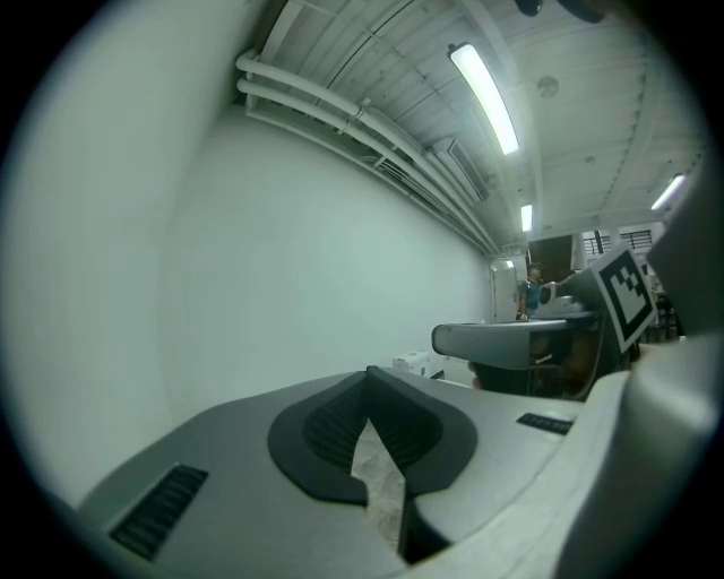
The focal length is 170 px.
**Question:** Estimate the real-world distance between pixel (x=507, y=239) and pixel (x=494, y=283).
[a] 5ft
[b] 39ft
[c] 19ft
[d] 10ft
**Answer:** a

**Question:** Next, the distance between pixel (x=220, y=218) and pixel (x=422, y=169).
[a] 4ft
[b] 6ft
[c] 2ft
[d] 1ft
**Answer:** b

**Question:** which is deeper pixel (x=333, y=140) or pixel (x=494, y=283)
[a] pixel (x=333, y=140)
[b] pixel (x=494, y=283)
**Answer:** b

